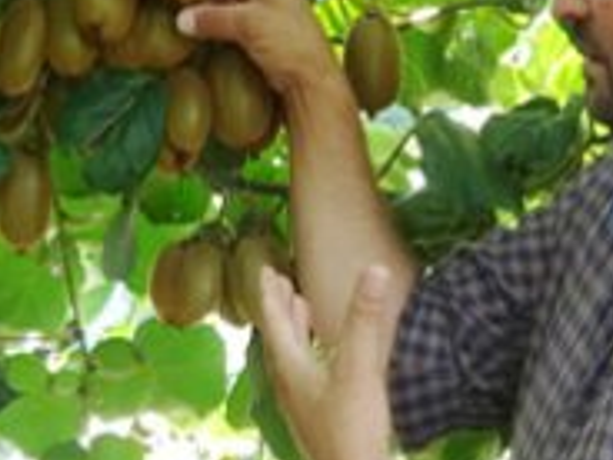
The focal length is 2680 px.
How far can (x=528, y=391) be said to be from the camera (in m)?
1.98

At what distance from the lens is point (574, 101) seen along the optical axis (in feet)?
7.25

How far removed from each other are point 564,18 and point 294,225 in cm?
31

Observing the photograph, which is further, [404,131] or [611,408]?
[404,131]

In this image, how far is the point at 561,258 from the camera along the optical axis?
2042mm

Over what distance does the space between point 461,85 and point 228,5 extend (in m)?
0.49

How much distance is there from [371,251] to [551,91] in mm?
540

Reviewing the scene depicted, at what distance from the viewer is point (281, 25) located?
1.95 m

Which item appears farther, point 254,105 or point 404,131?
point 404,131

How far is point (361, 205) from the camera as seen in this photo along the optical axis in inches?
80.7

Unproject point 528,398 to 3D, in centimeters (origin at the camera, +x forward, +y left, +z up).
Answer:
(197, -16, -12)

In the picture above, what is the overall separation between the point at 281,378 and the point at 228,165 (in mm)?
401

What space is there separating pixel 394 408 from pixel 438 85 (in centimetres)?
39

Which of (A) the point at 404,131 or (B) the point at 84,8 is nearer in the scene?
(B) the point at 84,8

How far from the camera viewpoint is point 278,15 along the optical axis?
194cm

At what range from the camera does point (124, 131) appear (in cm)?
190

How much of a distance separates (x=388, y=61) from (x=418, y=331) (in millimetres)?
209

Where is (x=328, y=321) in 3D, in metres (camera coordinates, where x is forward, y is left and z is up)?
(2.05, -0.02, -0.07)

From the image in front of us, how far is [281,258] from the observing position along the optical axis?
6.91ft

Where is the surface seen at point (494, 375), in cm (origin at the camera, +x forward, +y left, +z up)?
(210, -14, -11)

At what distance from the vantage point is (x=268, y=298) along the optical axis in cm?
170
